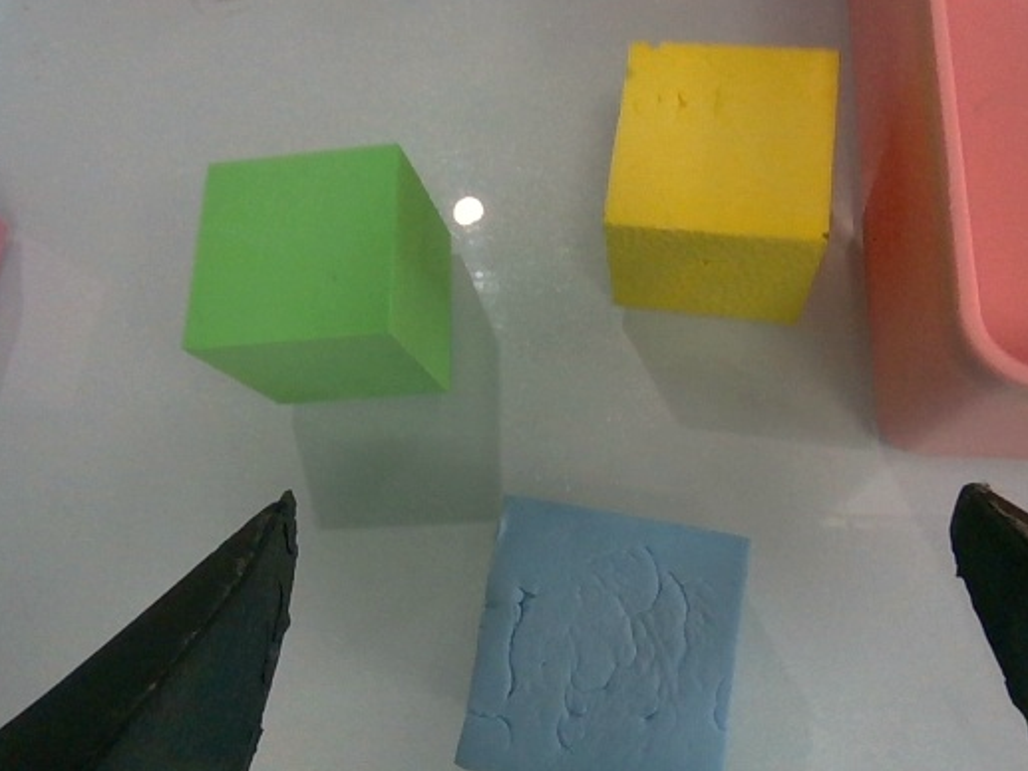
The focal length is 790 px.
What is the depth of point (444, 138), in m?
0.311
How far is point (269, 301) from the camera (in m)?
0.222
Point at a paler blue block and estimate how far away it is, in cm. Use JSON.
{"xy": [609, 634], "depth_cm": 18.1}
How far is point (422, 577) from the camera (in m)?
0.256
